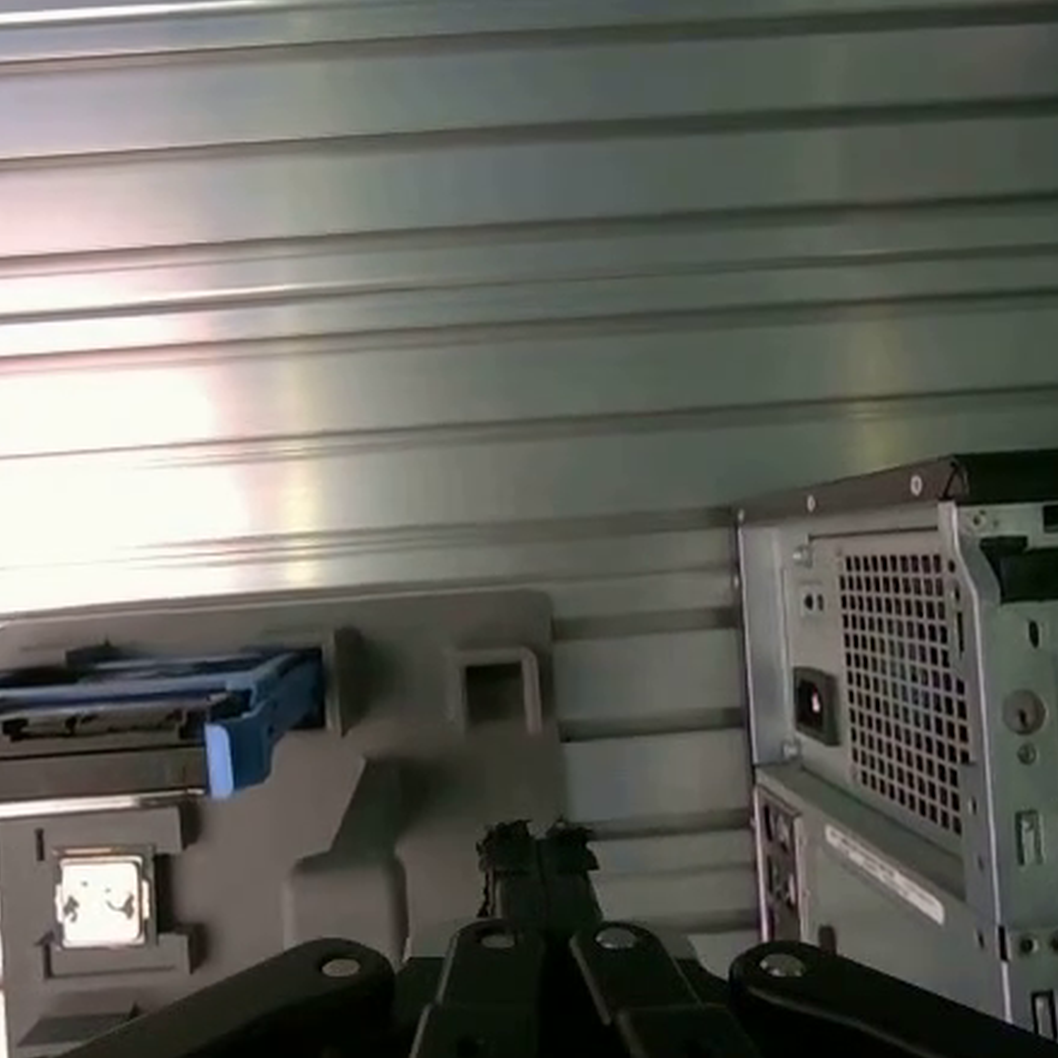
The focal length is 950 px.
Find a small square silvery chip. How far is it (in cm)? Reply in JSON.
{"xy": [104, 888], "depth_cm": 34.7}
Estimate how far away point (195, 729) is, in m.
0.218
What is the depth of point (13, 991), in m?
0.355
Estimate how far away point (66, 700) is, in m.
0.235
